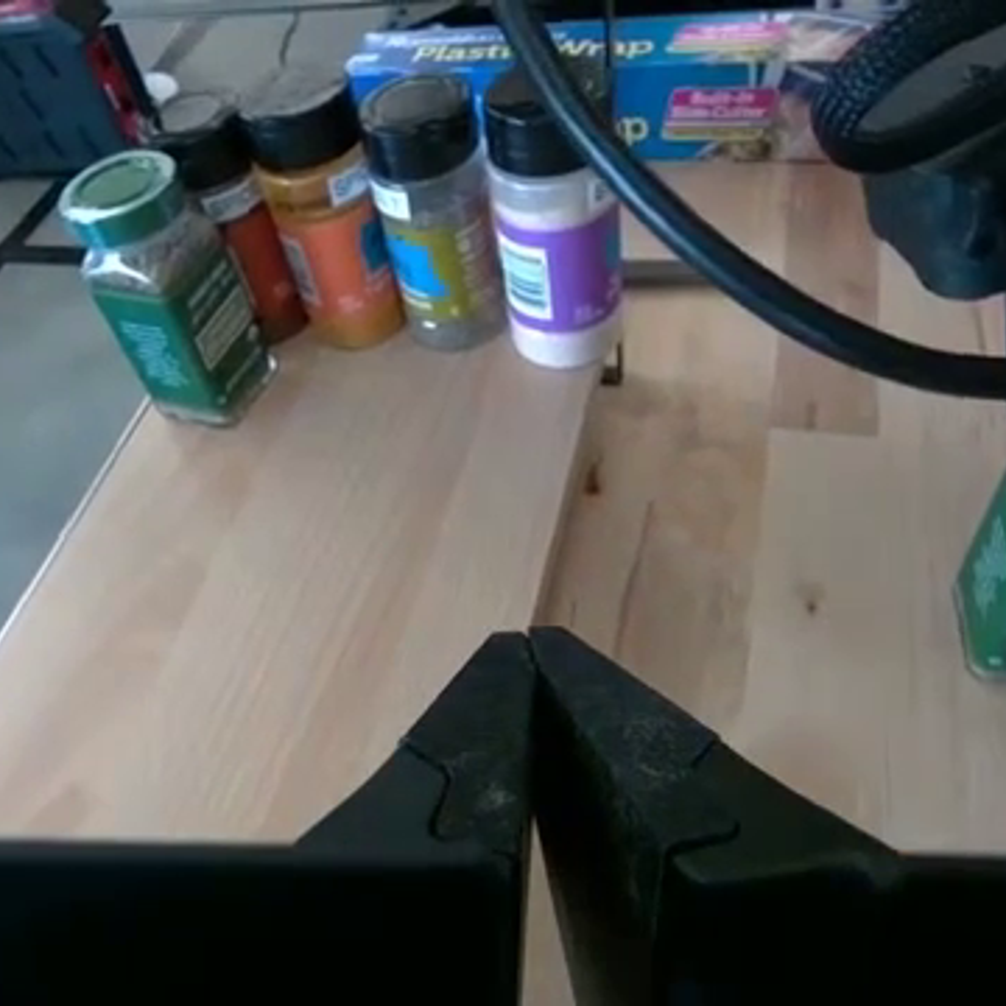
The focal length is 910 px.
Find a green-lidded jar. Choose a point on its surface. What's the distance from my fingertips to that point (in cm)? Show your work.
Where the fingertips would meet: pixel (517, 669), depth ≈ 11.0 cm
Green-lidded jar: pixel (157, 269), depth ≈ 33.0 cm
Ahead = object depth − fingertip depth = 33.0 − 11.0 = 22.0 cm
Right of the fingertips ≈ -11.1 cm
Down from the fingertips ≈ -10.7 cm
Distance = √(ahead² + right² + down²) = √(22.0² + (-11.1)² + (-10.7)²) = 26.9 cm
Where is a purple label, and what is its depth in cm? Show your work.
Location: (560, 264)
Opposite edges: (508, 276), (619, 265)
Apparent span = √((619 − 508)² + (276 − 265)²) = 112 px
Actual span ≈ 4.2 cm
Depth = focal length × actual span ÷ apparent span = 910 × 4.2 ÷ 112 = 34.1 cm
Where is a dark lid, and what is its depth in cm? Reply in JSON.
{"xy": [417, 121], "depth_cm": 32.0}
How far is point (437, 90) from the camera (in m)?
0.327
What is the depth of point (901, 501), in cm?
35.7
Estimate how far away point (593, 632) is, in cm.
34.7
